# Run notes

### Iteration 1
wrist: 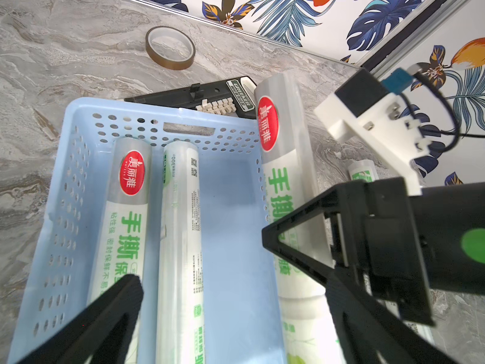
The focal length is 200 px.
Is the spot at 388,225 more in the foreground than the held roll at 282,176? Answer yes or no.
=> yes
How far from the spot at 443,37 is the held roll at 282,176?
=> 31.6 in

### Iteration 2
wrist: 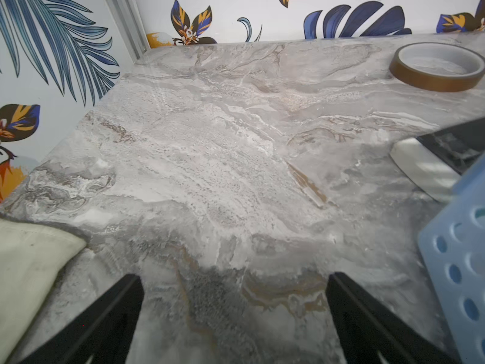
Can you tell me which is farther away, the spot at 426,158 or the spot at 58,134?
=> the spot at 58,134
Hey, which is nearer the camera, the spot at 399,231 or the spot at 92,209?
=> the spot at 399,231
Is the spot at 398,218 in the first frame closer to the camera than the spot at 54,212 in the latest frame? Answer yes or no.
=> yes
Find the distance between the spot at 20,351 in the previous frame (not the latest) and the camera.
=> 5.2 in
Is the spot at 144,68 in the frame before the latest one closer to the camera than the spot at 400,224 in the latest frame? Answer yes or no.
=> no
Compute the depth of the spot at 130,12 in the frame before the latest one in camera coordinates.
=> 15.2 in
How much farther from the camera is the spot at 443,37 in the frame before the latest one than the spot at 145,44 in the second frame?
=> 7.2 in
